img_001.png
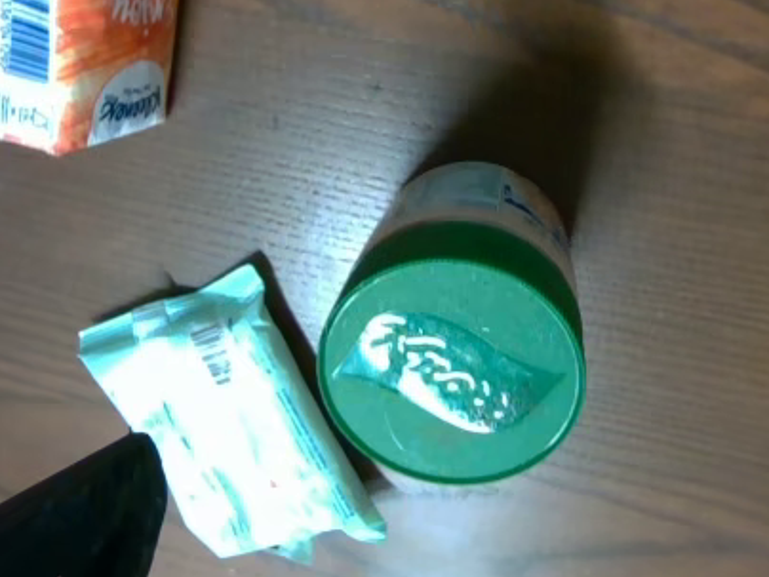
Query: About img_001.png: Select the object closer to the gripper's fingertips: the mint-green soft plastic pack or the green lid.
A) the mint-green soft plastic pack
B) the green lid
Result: B) the green lid
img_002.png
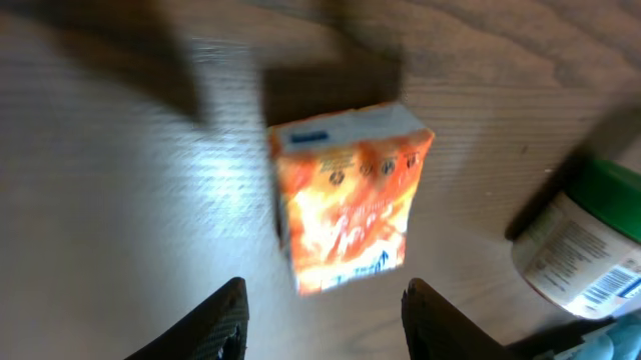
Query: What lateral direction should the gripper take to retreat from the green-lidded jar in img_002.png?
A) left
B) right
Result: A) left
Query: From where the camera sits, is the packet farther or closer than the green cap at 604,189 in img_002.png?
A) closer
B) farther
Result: A) closer
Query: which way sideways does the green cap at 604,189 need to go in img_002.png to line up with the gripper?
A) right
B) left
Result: B) left
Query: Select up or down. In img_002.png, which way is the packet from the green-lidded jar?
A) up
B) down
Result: A) up
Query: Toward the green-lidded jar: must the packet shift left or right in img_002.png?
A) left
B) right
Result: B) right
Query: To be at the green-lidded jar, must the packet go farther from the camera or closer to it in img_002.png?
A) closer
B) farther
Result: B) farther
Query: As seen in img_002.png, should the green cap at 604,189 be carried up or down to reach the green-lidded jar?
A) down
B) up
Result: A) down
